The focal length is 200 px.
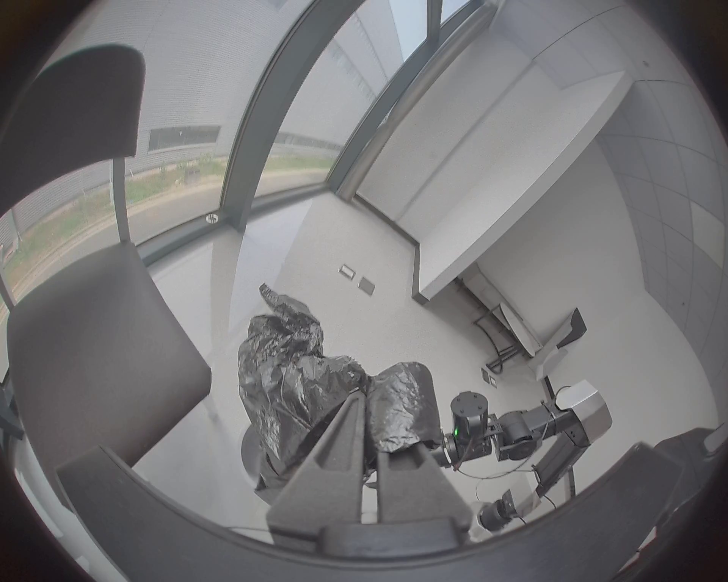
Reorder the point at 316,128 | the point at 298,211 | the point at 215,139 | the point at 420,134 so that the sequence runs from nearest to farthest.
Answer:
the point at 215,139 → the point at 316,128 → the point at 298,211 → the point at 420,134

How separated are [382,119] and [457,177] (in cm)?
110.2

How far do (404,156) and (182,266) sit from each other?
2401 mm

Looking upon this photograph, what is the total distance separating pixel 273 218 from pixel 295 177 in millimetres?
508

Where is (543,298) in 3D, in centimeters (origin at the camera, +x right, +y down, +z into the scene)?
(273.5, 9.4, 233.0)

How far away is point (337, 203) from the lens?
6.797ft

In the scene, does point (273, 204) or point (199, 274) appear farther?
point (273, 204)

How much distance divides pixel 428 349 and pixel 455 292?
1.45 m

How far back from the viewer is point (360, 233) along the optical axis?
1.92m

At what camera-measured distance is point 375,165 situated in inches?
84.90

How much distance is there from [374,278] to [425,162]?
166.2 centimetres

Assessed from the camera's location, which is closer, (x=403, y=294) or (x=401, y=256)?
(x=403, y=294)

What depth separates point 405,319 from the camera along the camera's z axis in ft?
4.69

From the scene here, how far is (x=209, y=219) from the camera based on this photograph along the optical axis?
0.83 meters

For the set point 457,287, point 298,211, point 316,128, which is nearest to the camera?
point 316,128

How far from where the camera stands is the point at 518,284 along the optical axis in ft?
7.72

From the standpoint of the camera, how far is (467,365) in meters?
1.56

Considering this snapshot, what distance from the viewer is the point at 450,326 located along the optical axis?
1.81m

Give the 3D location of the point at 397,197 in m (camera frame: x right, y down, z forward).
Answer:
(0.428, -1.213, 2.360)

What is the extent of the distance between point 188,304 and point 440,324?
5.843ft

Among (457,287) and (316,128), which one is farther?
(457,287)

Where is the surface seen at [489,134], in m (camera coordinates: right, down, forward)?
(1.442, -1.811, 1.613)

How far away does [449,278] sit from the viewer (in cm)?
150.6
